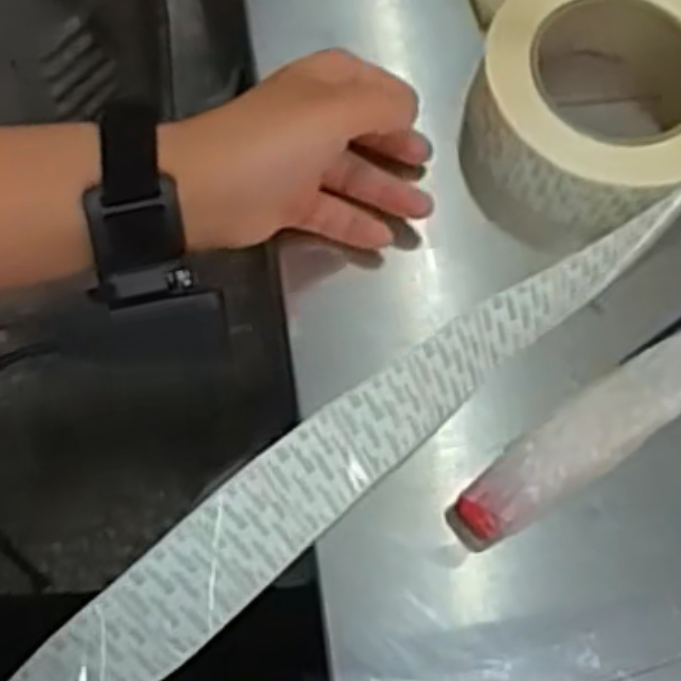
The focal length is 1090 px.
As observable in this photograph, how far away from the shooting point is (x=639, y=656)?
444mm

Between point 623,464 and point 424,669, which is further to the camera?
point 623,464

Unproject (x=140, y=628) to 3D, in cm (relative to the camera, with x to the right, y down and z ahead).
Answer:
(-7.3, 10.5, 38.9)

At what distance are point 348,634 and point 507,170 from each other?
21.8 cm

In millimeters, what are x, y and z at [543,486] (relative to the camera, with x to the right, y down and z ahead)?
(83, 60, 454)

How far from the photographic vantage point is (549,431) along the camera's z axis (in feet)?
1.51

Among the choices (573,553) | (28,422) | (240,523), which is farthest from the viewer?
(28,422)

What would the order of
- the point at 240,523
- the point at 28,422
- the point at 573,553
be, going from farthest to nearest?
the point at 28,422 > the point at 573,553 > the point at 240,523

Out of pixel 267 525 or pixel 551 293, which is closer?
pixel 267 525

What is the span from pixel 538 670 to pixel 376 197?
0.709 ft

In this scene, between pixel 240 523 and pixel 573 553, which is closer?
pixel 240 523

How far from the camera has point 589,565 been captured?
0.46 meters

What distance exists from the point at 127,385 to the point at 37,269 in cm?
76.8

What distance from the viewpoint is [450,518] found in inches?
18.36

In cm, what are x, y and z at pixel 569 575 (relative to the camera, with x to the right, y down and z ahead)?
(9.5, 9.8, 46.1)

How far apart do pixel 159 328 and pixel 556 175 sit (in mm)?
761

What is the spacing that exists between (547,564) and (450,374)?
89mm

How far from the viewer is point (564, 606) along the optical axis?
454mm

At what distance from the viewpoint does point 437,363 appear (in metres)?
0.46

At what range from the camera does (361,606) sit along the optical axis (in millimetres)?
446

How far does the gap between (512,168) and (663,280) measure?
89 mm

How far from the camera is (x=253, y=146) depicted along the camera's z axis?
41.5cm

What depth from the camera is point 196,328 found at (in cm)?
119.1
